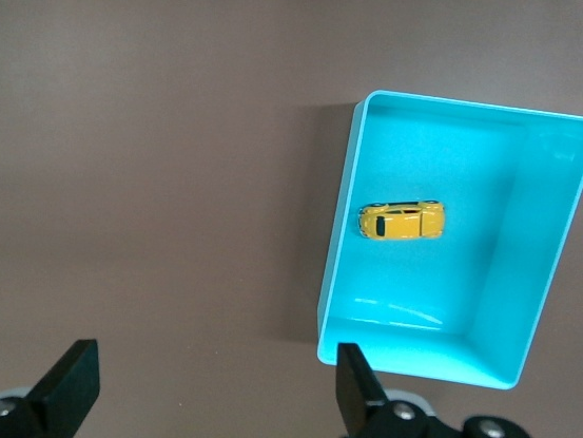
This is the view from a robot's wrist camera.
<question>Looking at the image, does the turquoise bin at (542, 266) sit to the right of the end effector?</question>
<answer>Yes.</answer>
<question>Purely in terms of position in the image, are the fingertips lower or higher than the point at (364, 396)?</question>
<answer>Higher.</answer>
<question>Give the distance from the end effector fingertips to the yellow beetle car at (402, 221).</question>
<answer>~404 millimeters.</answer>
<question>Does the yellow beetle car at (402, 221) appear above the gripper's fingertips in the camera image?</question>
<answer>Yes.</answer>
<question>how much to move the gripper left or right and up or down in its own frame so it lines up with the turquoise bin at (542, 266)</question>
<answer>Right: 345 millimeters, down: 45 millimeters.</answer>
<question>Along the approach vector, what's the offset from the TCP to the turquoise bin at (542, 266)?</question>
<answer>~285 millimeters.</answer>
